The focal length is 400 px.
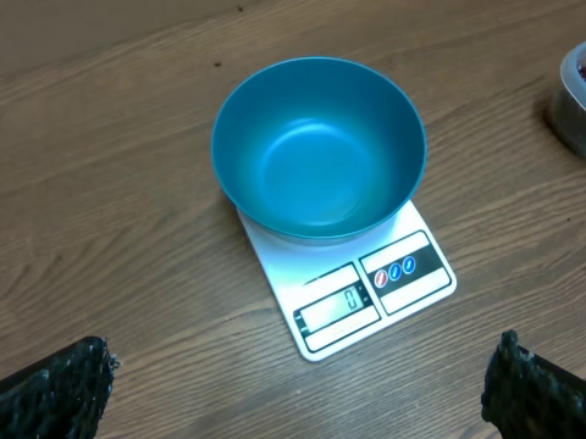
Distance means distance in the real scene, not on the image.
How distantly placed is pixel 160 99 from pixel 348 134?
0.227m

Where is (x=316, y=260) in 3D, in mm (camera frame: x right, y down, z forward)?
(21, 36, 350)

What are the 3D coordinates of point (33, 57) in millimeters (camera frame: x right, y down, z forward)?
(-315, -196, 487)

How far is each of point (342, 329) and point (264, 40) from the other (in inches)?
14.21

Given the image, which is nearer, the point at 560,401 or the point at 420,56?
the point at 560,401

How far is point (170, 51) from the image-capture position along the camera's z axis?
1.602 ft

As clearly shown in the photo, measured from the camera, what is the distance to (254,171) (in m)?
0.361

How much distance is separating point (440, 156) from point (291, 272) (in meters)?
0.207

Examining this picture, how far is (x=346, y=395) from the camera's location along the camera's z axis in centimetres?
32.6

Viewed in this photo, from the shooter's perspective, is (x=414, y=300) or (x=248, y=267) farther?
(x=248, y=267)

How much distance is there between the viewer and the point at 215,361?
1.116ft

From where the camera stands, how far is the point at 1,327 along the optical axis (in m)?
0.358

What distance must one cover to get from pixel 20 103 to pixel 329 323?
430mm

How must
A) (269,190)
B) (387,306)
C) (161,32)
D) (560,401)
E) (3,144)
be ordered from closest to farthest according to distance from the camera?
(560,401) < (387,306) < (269,190) < (3,144) < (161,32)

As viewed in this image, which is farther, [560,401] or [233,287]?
[233,287]

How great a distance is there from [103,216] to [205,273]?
0.123 meters

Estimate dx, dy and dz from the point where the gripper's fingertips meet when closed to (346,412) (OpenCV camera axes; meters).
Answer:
(0.042, 0.124, 0.226)

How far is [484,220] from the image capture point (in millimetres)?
386

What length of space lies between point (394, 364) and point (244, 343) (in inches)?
5.13

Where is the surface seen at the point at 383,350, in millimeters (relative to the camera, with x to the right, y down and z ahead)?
(79, 113, 339)

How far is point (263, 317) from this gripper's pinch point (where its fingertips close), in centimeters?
26.6

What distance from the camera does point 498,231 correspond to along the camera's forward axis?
38.1cm

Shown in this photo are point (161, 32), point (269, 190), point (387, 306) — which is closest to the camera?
point (387, 306)

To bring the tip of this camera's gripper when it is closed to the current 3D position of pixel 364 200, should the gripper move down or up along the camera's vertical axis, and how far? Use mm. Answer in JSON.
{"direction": "up", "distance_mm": 51}

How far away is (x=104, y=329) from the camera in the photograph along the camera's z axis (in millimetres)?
354

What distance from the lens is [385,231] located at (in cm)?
35.9

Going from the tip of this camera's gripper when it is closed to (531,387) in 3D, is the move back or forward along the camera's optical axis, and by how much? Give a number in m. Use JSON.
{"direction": "back", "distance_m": 0.019}
